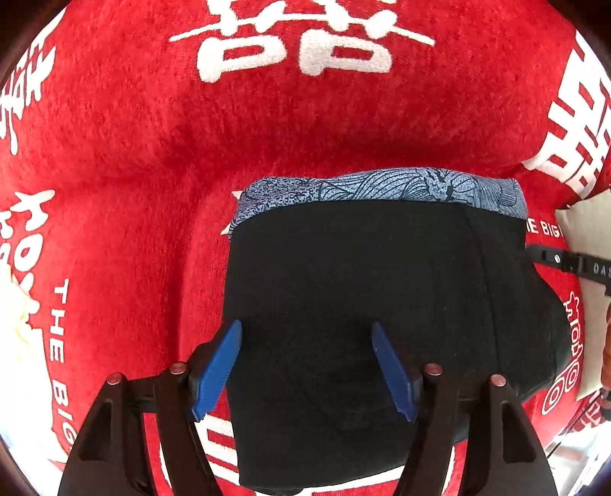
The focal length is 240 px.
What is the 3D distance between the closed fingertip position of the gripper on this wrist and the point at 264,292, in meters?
0.03

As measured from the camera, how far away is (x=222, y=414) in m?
0.16

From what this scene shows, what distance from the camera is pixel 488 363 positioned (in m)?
0.11

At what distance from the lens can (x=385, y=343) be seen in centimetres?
9.8

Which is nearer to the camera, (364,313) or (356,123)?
(364,313)

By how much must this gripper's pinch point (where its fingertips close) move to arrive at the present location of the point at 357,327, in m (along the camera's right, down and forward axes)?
(0.027, 0.001, -0.012)

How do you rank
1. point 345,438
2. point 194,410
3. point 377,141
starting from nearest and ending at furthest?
1. point 194,410
2. point 345,438
3. point 377,141

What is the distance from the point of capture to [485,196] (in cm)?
13.7

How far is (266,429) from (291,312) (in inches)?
2.70

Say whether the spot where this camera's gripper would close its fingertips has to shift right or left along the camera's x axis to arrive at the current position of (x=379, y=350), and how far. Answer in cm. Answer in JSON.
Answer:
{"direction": "right", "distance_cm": 3.5}

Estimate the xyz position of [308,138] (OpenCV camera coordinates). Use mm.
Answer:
(2, -113, 198)

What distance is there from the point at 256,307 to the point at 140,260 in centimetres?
17.2

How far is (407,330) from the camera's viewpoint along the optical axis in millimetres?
118

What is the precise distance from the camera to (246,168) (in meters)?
0.23

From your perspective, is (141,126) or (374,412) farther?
(141,126)

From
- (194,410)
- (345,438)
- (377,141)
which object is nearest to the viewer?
(194,410)

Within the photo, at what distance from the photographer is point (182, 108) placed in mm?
147

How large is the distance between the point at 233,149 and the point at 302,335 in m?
0.18

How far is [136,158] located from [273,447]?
0.28m

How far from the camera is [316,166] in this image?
0.23 metres

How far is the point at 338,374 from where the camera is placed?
0.11 metres

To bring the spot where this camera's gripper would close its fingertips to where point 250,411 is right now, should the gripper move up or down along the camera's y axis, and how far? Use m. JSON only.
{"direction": "down", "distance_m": 0.048}

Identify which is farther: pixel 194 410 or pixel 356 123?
pixel 356 123

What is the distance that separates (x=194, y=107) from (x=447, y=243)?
0.716ft

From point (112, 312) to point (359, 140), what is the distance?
30.5cm

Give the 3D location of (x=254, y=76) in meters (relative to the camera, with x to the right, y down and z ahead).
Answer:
(-0.039, -0.135, 0.132)

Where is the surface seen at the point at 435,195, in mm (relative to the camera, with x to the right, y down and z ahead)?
(89, -44, 141)
